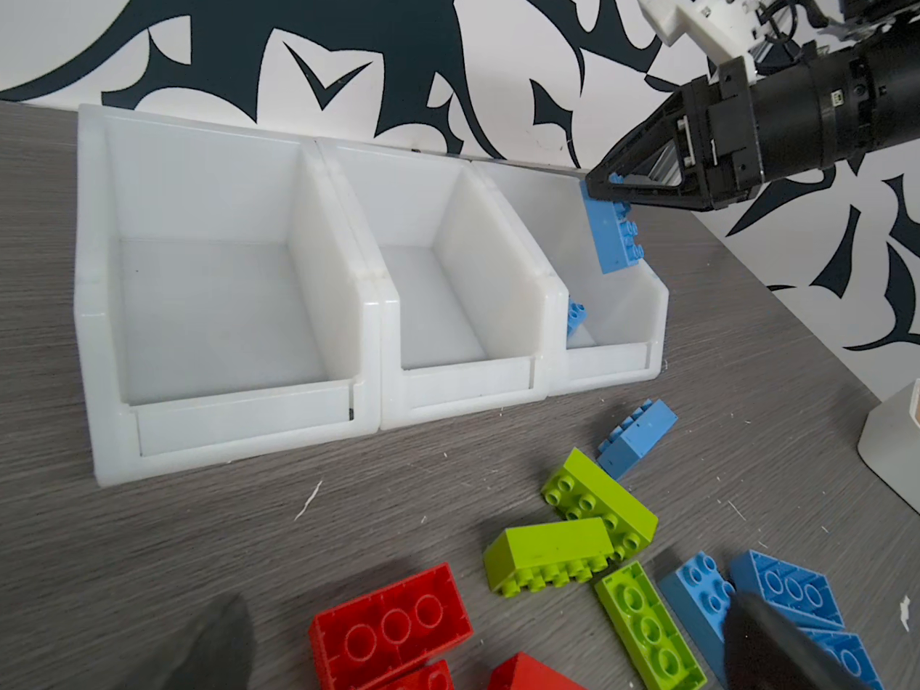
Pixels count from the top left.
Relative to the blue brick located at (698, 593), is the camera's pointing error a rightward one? no
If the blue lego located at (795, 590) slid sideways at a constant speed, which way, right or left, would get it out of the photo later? left
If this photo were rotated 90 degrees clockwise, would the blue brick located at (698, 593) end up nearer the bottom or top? bottom
